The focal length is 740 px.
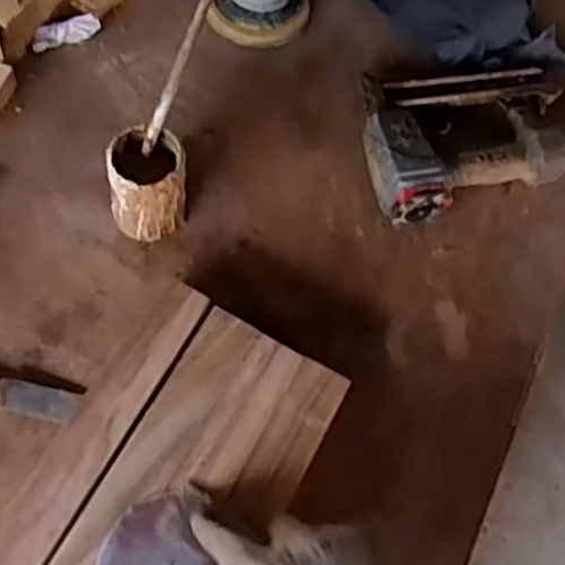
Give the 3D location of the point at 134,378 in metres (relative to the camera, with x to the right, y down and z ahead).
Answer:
(-0.116, 0.075, 0.580)

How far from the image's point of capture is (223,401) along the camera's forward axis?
0.58 metres

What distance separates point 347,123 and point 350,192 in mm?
79

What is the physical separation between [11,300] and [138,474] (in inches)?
7.62

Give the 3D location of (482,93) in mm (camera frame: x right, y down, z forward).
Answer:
(205, -195, 760)

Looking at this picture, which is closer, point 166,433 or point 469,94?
point 166,433

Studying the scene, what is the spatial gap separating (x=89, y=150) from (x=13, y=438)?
27.9 cm

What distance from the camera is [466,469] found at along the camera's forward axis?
61.5cm

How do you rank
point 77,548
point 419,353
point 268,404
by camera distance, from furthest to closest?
point 419,353 > point 268,404 > point 77,548

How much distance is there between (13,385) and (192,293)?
6.36 inches

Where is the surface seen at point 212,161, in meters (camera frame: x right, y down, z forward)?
(-0.067, -0.117, 0.709)

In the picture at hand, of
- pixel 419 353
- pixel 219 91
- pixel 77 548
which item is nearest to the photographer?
pixel 77 548

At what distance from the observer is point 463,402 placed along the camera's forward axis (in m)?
0.64

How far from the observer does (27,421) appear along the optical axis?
59.0 cm

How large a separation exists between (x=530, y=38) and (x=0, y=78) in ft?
1.81

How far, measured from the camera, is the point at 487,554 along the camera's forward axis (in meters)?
1.32

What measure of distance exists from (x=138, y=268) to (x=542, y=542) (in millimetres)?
1026

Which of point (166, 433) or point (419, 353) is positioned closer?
point (166, 433)

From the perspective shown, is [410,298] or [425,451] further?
[410,298]

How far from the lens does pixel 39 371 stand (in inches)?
24.08

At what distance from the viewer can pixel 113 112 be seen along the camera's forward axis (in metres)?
0.73

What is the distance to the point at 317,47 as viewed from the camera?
78.2 cm

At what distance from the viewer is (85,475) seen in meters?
0.54
